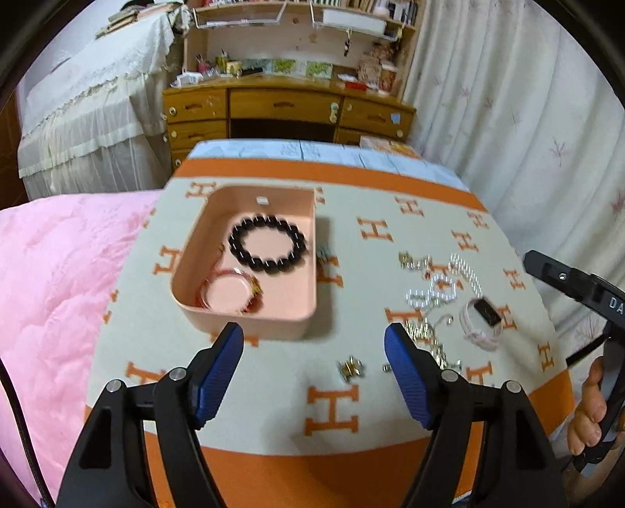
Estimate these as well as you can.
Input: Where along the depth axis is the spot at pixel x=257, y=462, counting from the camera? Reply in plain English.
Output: In camera coordinates, the spot at pixel x=257, y=462 has a depth of 0.14 metres.
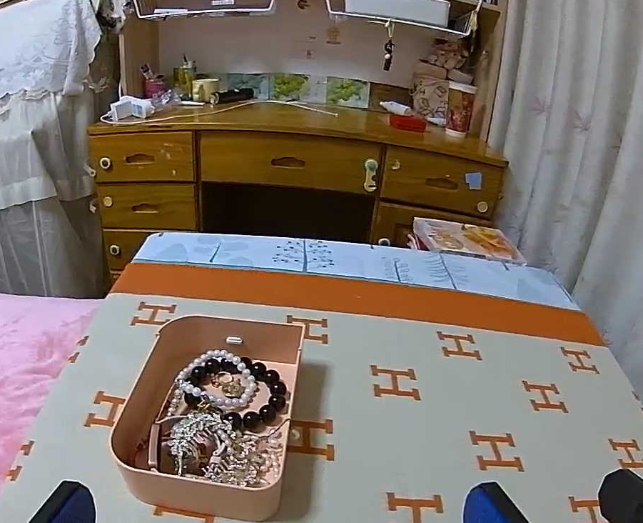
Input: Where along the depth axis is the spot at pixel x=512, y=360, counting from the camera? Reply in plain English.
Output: In camera coordinates, the spot at pixel x=512, y=360 has a depth of 0.47 metres.
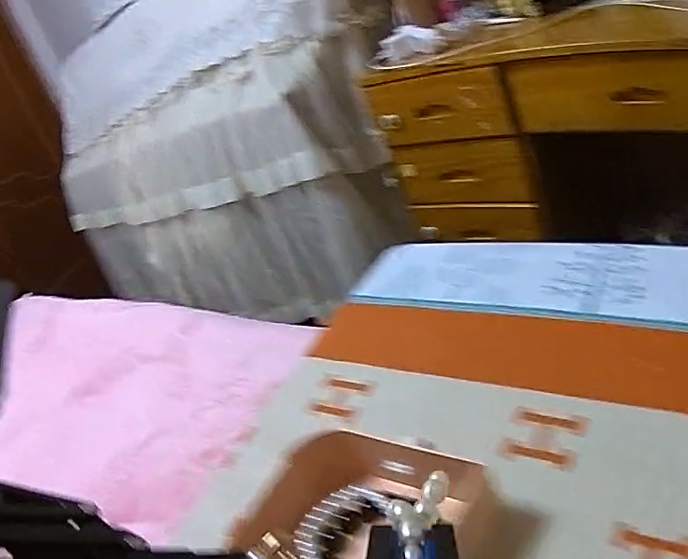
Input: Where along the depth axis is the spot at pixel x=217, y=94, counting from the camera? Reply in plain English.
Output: In camera coordinates, the spot at pixel x=217, y=94 has a depth of 1.44 metres.
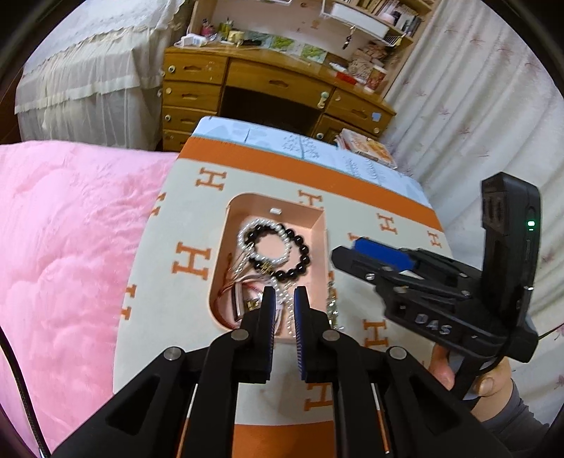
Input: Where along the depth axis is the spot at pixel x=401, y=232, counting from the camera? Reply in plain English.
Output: In camera coordinates, the spot at pixel x=401, y=232 has a depth of 0.41 metres.
